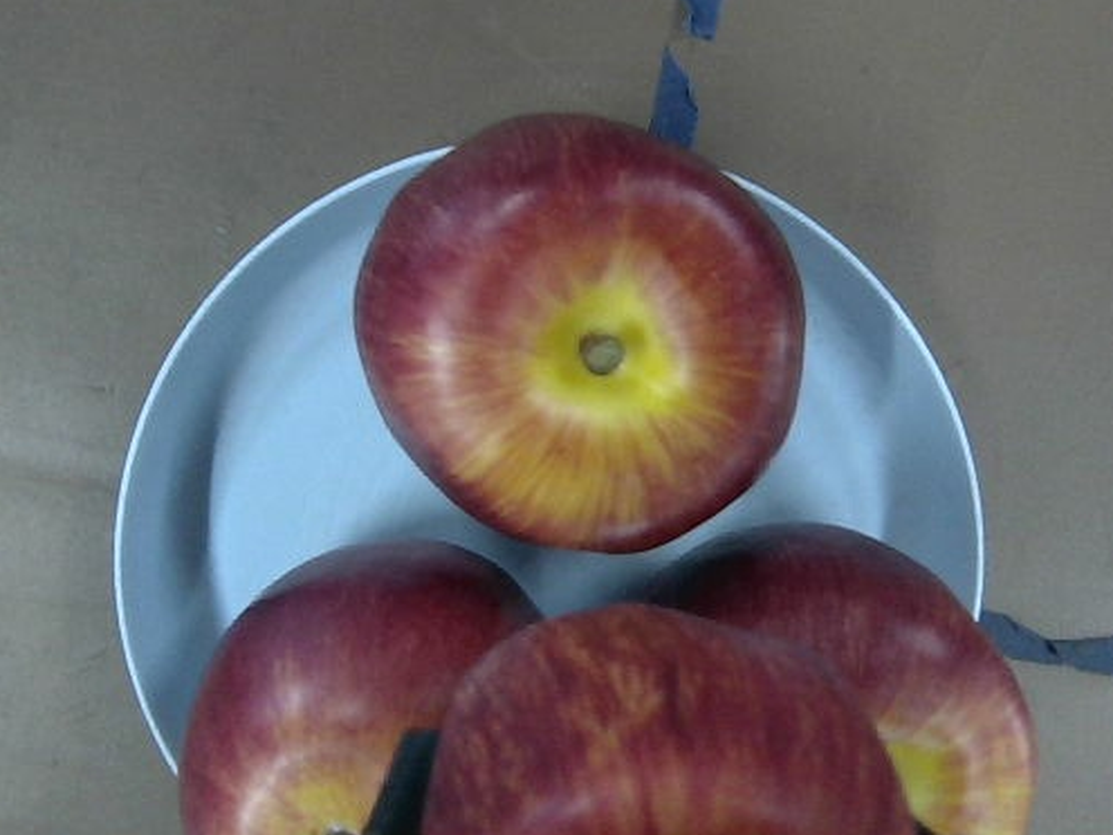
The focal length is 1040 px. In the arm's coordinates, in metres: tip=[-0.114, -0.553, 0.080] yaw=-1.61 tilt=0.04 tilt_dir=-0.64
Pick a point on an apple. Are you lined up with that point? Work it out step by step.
Apple: pixel (672, 786)
Where the gripper would land: (589, 634)
Gap right in the picture ≈ 0.002 m
Gap up in the picture ≈ 0.022 m (measured in the arm's xy plane; from this camera angle, the point appears below the landing spot)
Picture right, in the arm's axes = (cos(yaw), sin(yaw)) = (cos(-1.61), sin(-1.61)) = (-0.039, -0.999)
Picture up, in the arm's axes = (-sin(yaw), cos(yaw)) = (0.999, -0.039)
Move = gap right × picture right + gap up × picture up = 0.002 × (-0.039, -0.999) + 0.022 × (0.999, -0.039) = (0.022, -0.003) m
Target = tip + move = (-0.114, -0.553) + (0.022, -0.003) = (-0.092, -0.556) m
Distance to move = √(0.022² + (-0.003)²) = 0.022 m
Lined up (within 0.02 m)? 0.022 ≥ 0.02, so no
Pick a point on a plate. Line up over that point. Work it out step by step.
Plate: pixel (268, 454)
Where the gripper would land: (589, 634)
Gap right in the picture ≈ -0.069 m
Gap up in the picture ≈ 0.044 m
Picture right, in the arm's axes = (cos(yaw), sin(yaw)) = (cos(-1.61), sin(-1.61)) = (-0.039, -0.999)
Picture up, in the arm's axes = (-sin(yaw), cos(yaw)) = (0.999, -0.039)
Move = gap right × picture right + gap up × picture up = -0.069 × (-0.039, -0.999) + 0.044 × (0.999, -0.039) = (0.047, 0.067) m
Target = tip + move = (-0.114, -0.553) + (0.047, 0.067) = (-0.067, -0.486) m
Distance to move = √(0.047² + 0.067²) = 0.082 m
Lined up before the move (within 0.02 m)? 0.082 ≥ 0.02, so no
